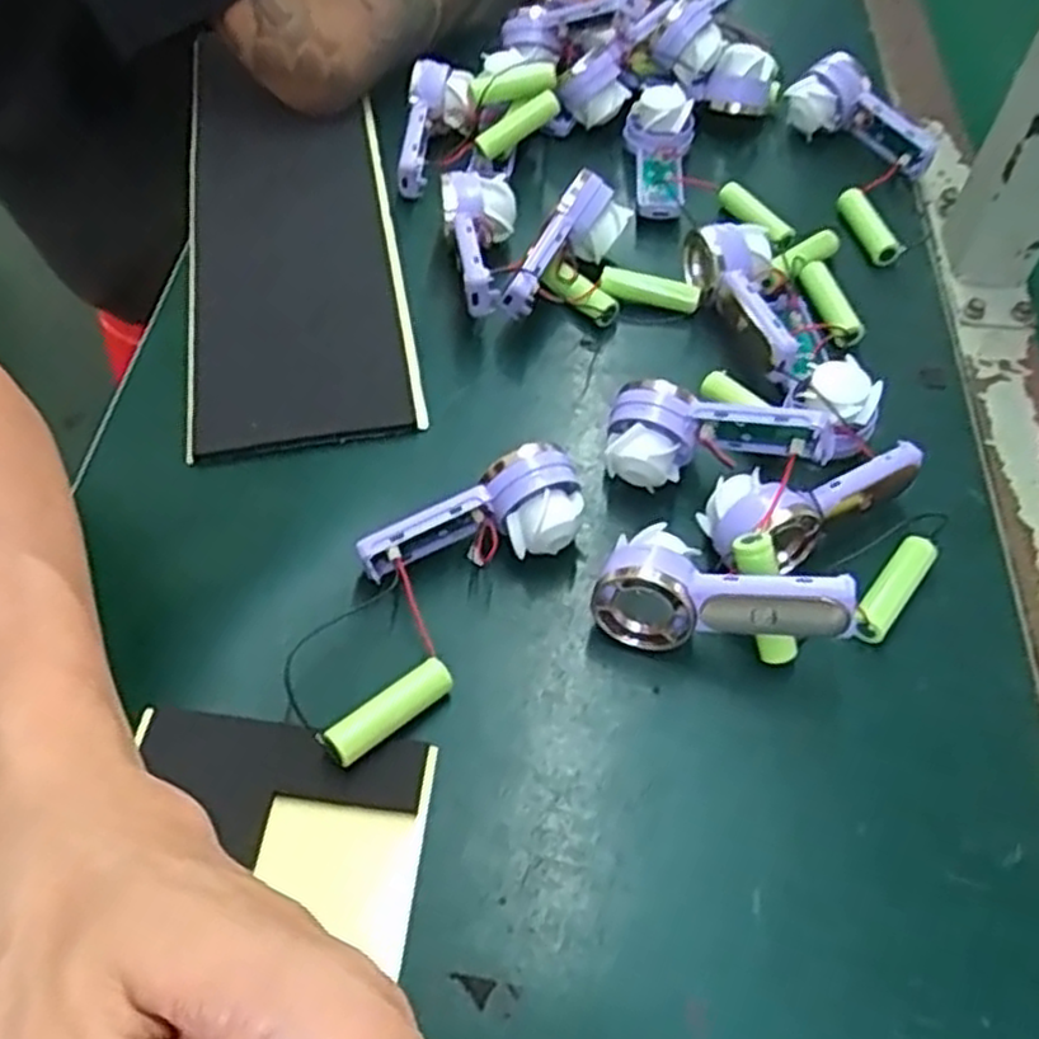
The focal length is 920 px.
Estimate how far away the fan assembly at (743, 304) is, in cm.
44.2
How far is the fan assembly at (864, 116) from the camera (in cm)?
53.1
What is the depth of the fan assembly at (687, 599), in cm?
34.4
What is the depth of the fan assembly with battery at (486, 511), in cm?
35.0
